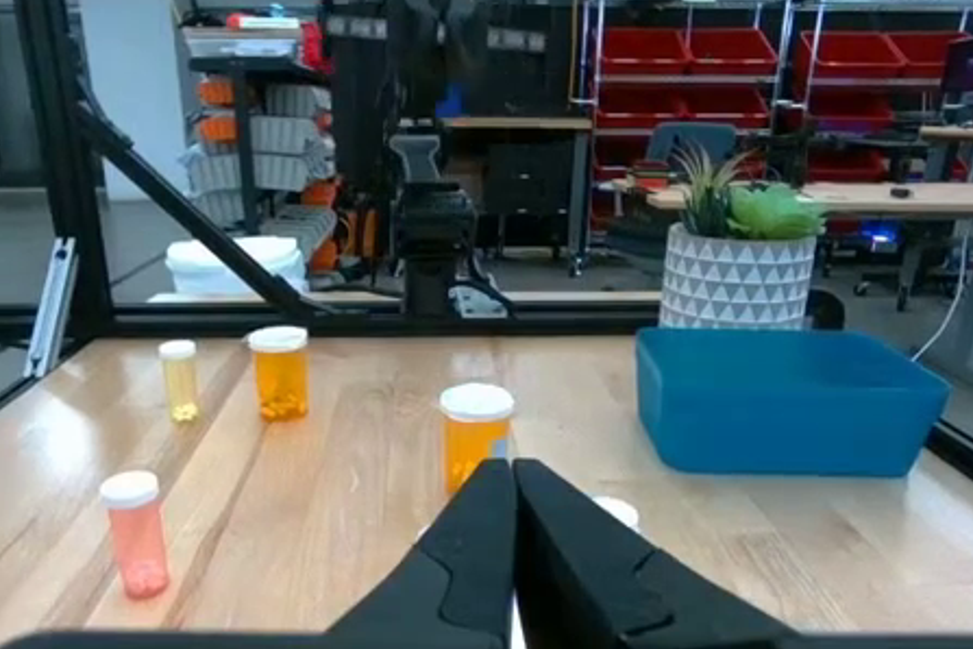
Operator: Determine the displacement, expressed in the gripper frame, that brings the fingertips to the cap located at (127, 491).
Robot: left 16.1 centimeters, down 12.0 centimeters, forward 20.0 centimeters
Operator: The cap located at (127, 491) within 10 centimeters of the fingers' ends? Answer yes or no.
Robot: no
